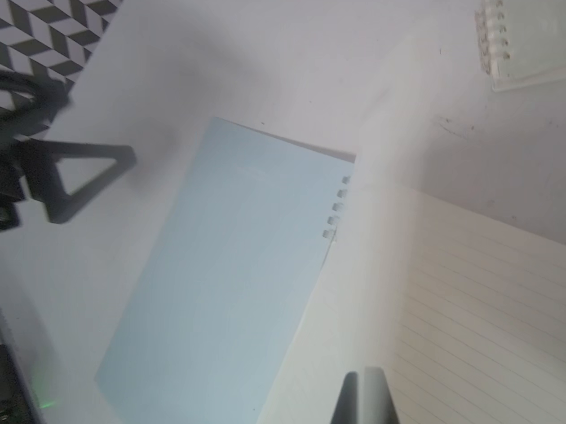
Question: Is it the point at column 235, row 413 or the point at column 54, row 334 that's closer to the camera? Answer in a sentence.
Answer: Of the point at column 235, row 413 and the point at column 54, row 334, the camera is closer to the point at column 235, row 413.

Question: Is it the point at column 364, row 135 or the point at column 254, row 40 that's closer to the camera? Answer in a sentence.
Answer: Of the point at column 364, row 135 and the point at column 254, row 40, the camera is closer to the point at column 364, row 135.

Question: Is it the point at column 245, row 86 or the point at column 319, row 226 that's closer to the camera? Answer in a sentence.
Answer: Of the point at column 245, row 86 and the point at column 319, row 226, the camera is closer to the point at column 319, row 226.

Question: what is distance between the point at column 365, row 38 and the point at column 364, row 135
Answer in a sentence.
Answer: The distance of the point at column 365, row 38 from the point at column 364, row 135 is about 78 mm.

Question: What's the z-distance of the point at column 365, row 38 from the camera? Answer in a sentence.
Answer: The camera sees the point at column 365, row 38 at a depth of 226 mm.

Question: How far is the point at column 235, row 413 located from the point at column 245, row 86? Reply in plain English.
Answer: Straight-line distance, the point at column 235, row 413 to the point at column 245, row 86: 249 mm.

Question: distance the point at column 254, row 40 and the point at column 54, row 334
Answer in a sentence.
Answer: As the crow flies, the point at column 254, row 40 to the point at column 54, row 334 is 346 mm.

